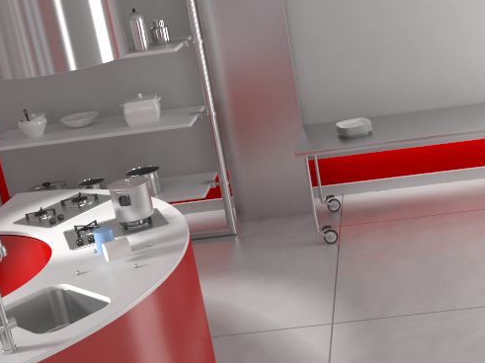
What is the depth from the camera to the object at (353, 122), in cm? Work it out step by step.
Edge pixels: (335, 124), (371, 121)
Real size parallel to the image plane: about 24.4 cm
Size in the image = sqrt((371 - 335)^2 + (124 - 121)^2) = 36 px
Focal length: about 880 px
Depth = focal length * real size / size in the image = 880 * 24.4 / 36 = 596.4 cm
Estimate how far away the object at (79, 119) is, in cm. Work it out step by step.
Edge pixels: (60, 121), (97, 115)
Real size parallel to the image plane: about 27.0 cm
Size in the image = sqrt((97 - 60)^2 + (121 - 115)^2) = 37 px
Depth = focal length * real size / size in the image = 880 * 27.0 / 37 = 642.2 cm
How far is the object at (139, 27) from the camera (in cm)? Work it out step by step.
Edge pixels: (134, 8), (141, 51)
Real size parallel to the image plane: about 29.0 cm
Size in the image = sqrt((141 - 134)^2 + (51 - 8)^2) = 44 px
Depth = focal length * real size / size in the image = 880 * 29.0 / 44 = 580.0 cm
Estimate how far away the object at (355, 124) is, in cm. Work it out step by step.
Edge pixels: (335, 124), (371, 125)
Real size parallel to the image plane: about 24.6 cm
Size in the image = sqrt((371 - 335)^2 + (125 - 124)^2) = 36 px
Depth = focal length * real size / size in the image = 880 * 24.6 / 36 = 601.3 cm
